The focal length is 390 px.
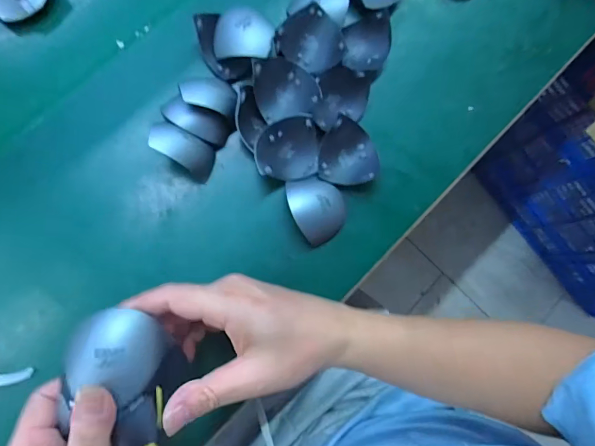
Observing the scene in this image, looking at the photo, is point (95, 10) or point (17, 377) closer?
point (17, 377)

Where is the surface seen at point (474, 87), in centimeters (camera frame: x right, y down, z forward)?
(18.2, -13.9, 40.1)

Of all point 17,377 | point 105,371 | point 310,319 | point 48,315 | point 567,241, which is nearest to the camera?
point 105,371

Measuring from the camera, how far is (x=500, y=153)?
1.017 metres

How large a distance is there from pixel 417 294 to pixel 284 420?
0.716 metres

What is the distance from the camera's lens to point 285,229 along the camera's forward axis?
0.355 metres

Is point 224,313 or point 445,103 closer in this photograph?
point 224,313

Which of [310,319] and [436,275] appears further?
[436,275]

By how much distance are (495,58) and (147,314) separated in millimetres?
418

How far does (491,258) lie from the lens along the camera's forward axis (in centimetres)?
111.8

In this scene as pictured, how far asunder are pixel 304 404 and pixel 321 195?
25.4 centimetres

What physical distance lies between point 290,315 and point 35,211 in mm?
278

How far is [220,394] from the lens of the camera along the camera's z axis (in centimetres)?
24.7

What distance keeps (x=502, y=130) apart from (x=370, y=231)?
0.585 feet

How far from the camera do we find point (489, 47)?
415mm

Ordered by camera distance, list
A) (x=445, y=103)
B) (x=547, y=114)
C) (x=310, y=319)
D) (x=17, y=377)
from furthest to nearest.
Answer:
(x=547, y=114) > (x=445, y=103) > (x=17, y=377) > (x=310, y=319)

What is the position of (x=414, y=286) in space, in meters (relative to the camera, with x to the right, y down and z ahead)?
(0.320, 0.174, 1.063)

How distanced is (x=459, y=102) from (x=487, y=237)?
874mm

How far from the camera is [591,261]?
98.4cm

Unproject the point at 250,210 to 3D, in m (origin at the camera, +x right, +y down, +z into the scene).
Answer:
(-0.043, -0.011, 0.355)

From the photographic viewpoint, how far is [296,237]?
0.355m

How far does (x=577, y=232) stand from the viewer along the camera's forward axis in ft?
3.181

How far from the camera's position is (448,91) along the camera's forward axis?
1.304ft
